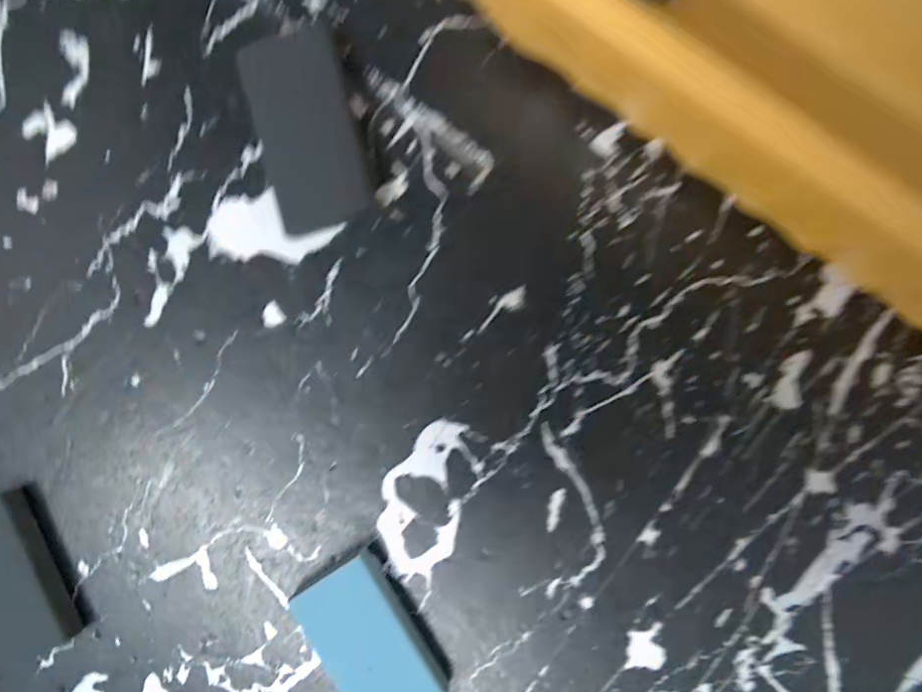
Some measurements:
Query: the dark grey eraser at (x=288, y=67), width
Reply in plain English.
Result: A grasp on the dark grey eraser at (x=288, y=67) requires a jaw opening of about 2.4cm.
Query: Camera distance of the dark grey eraser at (x=288, y=67)? Reply in plain English.
Result: The dark grey eraser at (x=288, y=67) appears at a camera distance of 16.5cm.
Query: Looking at this photo, what's the depth of the smooth blue block eraser at (x=387, y=675)? Reply in plain English.
Result: The distance between the camera and the smooth blue block eraser at (x=387, y=675) comes out to 17.7cm.
